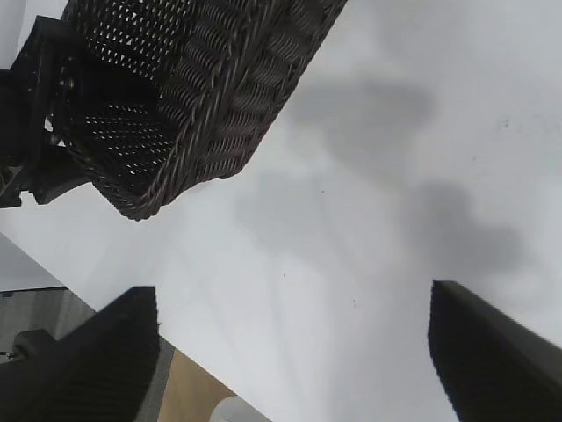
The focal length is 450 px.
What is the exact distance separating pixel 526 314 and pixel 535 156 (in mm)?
88

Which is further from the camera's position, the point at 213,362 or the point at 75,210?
the point at 75,210

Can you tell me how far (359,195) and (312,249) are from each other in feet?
0.17

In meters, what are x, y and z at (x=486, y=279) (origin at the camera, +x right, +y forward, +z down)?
(0.118, 0.263, 0.045)

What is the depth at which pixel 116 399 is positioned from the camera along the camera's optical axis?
96 millimetres

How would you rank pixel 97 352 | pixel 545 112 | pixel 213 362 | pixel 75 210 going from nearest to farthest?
pixel 97 352, pixel 545 112, pixel 213 362, pixel 75 210

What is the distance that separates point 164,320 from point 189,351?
3.9cm

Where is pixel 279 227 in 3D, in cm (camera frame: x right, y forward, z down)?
(-0.3, 34.6, 2.0)

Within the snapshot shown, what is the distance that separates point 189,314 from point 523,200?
0.27 m

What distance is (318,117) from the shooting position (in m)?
0.34

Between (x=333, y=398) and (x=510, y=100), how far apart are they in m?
0.22

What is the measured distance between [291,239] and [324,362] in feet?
0.29

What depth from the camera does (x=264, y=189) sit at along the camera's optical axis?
1.179ft

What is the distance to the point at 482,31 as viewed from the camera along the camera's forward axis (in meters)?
0.28

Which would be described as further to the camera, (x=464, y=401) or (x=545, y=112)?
(x=545, y=112)

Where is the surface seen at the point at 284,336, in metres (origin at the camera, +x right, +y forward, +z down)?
(0.000, 0.332, 0.099)

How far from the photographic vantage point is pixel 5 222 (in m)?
0.58

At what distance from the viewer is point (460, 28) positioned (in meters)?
0.29

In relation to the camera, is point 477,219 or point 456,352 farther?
point 477,219

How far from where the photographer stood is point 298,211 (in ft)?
1.11

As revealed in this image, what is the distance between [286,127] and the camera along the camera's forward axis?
355 millimetres

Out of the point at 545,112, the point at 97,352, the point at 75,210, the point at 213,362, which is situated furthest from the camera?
the point at 75,210

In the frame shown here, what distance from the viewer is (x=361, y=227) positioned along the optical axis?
1.015ft
